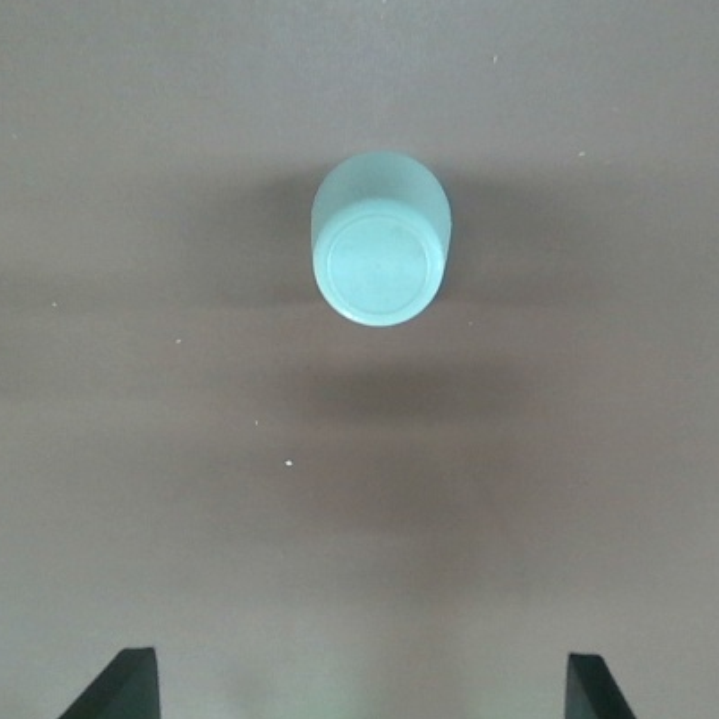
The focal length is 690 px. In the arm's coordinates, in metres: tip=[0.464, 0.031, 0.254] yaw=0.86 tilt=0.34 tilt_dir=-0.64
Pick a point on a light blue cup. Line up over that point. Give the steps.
Light blue cup: at (380, 217)
Where the gripper would land: (378, 325)
Offset right in the image ≈ 0.004 m
Offset up in the image ≈ 0.075 m
Image right, in the arm's axes = (cos(yaw), sin(yaw)) = (cos(0.86), sin(0.86)) = (0.652, 0.758)
Image up, in the arm's axes = (-sin(yaw), cos(yaw)) = (-0.758, 0.652)
Move = offset right × image right + offset up × image up = 0.004 × (0.652, 0.758) + 0.075 × (-0.758, 0.652) = (-0.054, 0.052) m
Target = tip + move = (0.464, 0.031) + (-0.054, 0.052) = (0.410, 0.083) m
Distance to move = √((-0.054)² + 0.052²) = 0.075 m
Lined up to begin with (within 0.02 m)? 0.075 ≥ 0.02, so no
